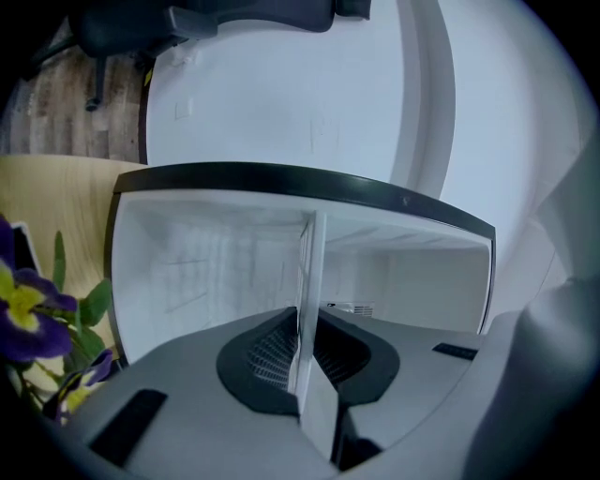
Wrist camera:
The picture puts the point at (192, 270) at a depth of 18 cm.
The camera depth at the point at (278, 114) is 43 cm.
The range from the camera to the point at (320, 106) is 41 cm.
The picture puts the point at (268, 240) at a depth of 28 cm.
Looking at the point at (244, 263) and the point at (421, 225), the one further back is the point at (244, 263).
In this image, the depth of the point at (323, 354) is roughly 8 cm.
